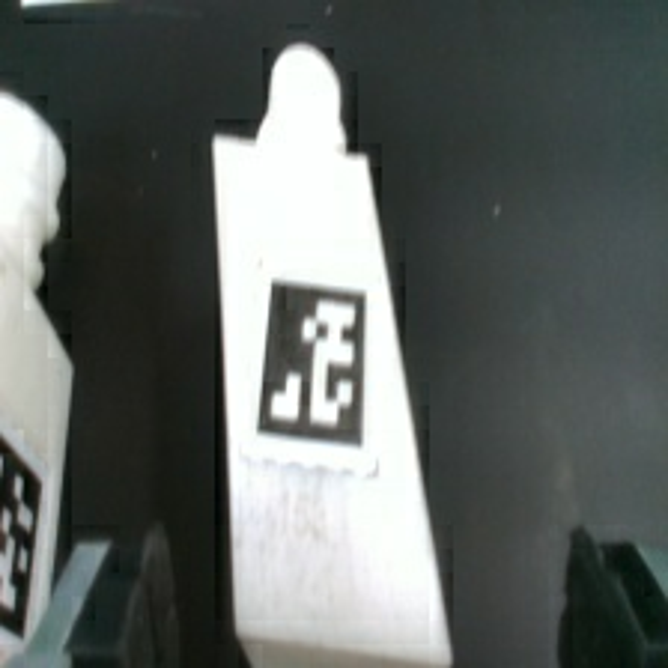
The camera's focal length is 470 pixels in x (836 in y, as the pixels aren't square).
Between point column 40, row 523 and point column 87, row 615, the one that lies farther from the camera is point column 40, row 523.
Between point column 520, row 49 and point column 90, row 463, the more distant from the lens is point column 520, row 49.
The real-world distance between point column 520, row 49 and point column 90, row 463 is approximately 15.8 cm.
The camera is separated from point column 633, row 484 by 12.3 cm.
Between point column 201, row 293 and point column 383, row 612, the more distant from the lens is point column 201, row 293.
